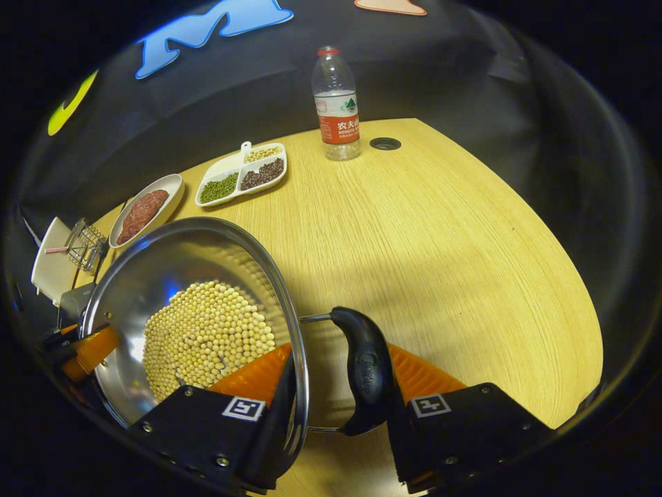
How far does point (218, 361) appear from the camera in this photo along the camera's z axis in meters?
0.153

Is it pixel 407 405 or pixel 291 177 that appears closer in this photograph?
pixel 407 405

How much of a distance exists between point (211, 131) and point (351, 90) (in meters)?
0.326

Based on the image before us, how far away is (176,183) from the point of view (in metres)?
0.364

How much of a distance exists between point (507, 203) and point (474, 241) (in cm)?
11.2

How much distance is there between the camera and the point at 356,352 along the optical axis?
0.106 meters

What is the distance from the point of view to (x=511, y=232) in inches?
7.77

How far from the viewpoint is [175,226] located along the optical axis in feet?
0.583

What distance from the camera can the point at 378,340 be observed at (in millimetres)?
110

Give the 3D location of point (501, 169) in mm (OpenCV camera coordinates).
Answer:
(487, -262, 457)

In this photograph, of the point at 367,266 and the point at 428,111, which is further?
the point at 428,111

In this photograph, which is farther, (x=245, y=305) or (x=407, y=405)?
(x=245, y=305)

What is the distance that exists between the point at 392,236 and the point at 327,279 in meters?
0.083

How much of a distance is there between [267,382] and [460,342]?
14.7cm

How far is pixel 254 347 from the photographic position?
160 mm

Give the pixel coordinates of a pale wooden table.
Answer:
(442, 228)

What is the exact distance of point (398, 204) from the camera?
0.812 feet

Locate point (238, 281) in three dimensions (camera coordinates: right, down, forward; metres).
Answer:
(-0.086, 0.034, 0.190)
